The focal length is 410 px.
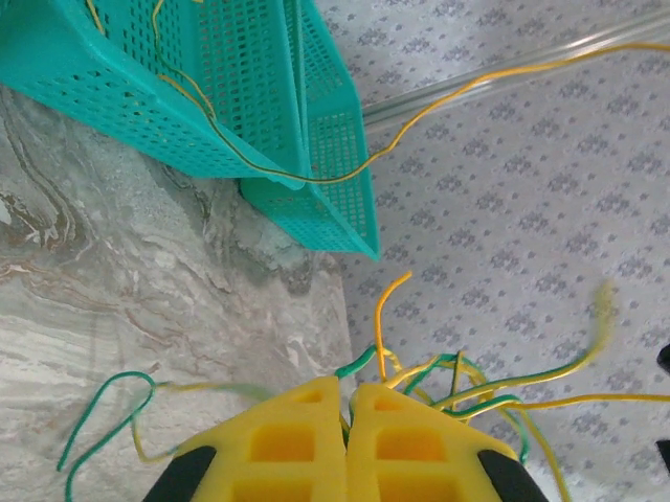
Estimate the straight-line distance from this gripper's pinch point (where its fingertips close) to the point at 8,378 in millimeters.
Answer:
219

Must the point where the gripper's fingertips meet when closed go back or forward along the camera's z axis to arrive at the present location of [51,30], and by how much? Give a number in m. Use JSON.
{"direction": "forward", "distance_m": 0.101}

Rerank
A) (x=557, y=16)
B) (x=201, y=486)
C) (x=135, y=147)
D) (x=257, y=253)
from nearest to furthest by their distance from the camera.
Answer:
(x=201, y=486)
(x=135, y=147)
(x=257, y=253)
(x=557, y=16)

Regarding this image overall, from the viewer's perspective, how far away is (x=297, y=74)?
18.11 inches

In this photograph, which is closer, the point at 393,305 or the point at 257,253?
the point at 257,253

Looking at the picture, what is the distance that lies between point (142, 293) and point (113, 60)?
0.179 m

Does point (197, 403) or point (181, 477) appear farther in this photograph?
point (197, 403)

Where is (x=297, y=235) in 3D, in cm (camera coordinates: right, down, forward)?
(-6.0, -2.2, 58.1)

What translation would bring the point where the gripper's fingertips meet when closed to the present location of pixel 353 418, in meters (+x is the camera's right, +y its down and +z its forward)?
(0.001, -0.005, -0.020)

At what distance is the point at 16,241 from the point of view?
235 mm

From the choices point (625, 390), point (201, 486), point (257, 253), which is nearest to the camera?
point (201, 486)

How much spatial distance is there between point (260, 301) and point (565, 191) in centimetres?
58.7

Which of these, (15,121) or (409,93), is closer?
(15,121)

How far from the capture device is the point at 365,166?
0.681 meters

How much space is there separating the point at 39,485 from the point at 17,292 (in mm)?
105

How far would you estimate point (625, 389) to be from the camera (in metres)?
0.647

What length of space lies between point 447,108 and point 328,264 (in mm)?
420

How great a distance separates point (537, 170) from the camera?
29.91 inches

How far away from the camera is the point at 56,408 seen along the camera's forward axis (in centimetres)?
23.5

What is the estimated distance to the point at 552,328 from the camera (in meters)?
0.700

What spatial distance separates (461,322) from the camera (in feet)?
2.469

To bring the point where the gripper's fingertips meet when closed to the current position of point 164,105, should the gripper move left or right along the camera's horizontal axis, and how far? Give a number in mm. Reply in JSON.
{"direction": "left", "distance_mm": 97}

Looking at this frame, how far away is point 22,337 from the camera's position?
0.744 feet

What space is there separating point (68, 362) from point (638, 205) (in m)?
0.818

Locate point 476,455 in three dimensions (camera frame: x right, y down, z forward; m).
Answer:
(0.020, 0.031, 0.061)

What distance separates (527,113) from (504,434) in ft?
1.937

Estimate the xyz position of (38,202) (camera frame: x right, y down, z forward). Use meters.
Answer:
(-0.187, -0.031, 0.252)
